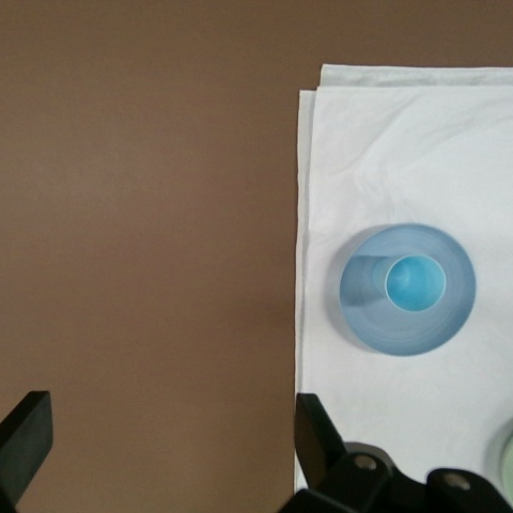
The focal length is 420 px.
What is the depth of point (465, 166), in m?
0.595
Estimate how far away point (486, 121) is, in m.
0.587
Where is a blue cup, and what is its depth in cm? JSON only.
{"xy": [417, 282], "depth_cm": 58.7}
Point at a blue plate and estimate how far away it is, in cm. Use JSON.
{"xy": [367, 314], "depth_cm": 62.0}
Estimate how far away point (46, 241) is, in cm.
63.7
